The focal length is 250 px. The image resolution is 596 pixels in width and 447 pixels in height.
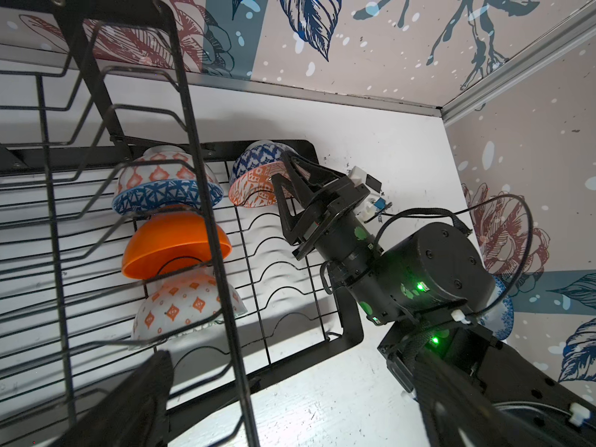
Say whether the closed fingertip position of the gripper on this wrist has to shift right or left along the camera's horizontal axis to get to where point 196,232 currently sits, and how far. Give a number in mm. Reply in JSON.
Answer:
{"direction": "left", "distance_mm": 99}

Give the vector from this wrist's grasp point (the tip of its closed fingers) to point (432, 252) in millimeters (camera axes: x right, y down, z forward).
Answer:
(107, -28, 102)

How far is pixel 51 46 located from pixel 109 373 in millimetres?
416

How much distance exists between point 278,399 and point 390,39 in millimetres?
593

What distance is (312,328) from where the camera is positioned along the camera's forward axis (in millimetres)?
398

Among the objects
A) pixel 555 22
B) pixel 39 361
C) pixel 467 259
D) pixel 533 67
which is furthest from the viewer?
pixel 533 67

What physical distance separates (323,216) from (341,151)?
0.932ft

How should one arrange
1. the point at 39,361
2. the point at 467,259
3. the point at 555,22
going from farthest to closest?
the point at 555,22
the point at 39,361
the point at 467,259

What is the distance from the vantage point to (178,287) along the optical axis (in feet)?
0.793

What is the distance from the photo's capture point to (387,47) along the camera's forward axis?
1.569 ft

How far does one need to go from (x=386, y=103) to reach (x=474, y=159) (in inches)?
11.52

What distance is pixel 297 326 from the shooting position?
0.389 m

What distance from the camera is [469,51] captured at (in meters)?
0.528

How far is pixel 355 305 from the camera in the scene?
1.204ft

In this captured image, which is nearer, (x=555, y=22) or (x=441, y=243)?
(x=441, y=243)

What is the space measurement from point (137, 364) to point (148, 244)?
0.512 feet

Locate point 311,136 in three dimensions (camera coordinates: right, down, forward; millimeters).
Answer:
(25, -155, 477)

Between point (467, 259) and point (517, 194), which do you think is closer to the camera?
point (467, 259)

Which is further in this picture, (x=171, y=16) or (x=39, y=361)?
(x=39, y=361)

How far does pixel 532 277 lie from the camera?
0.596m

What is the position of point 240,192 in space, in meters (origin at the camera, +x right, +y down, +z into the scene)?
(-0.078, -0.039, 0.337)

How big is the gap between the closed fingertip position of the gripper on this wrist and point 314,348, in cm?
30.1

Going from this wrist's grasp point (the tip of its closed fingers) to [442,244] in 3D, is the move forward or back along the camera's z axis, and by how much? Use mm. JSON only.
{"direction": "forward", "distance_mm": 106}

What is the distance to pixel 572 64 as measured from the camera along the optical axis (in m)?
0.501

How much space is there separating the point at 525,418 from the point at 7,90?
611 mm

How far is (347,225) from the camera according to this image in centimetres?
26.4

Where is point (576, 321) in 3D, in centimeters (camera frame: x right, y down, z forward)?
(57.3, 18.8, 53.8)
